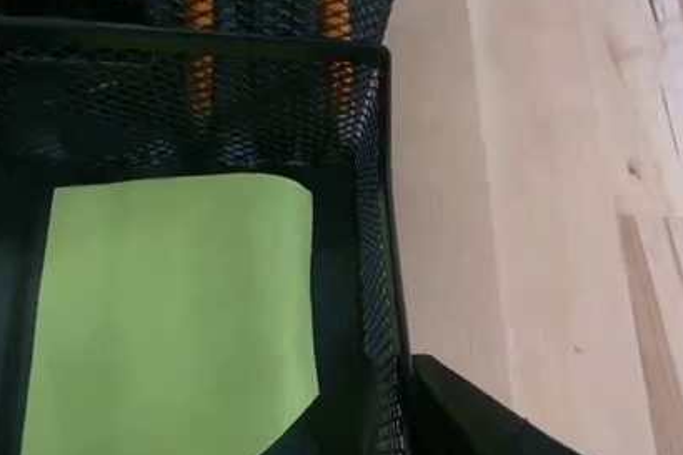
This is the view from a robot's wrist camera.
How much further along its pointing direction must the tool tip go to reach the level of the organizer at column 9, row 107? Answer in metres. 0.026 metres
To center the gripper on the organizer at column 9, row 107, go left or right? left
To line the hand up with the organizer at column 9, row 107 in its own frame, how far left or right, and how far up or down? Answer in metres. left 0.084 metres, then up 0.051 metres
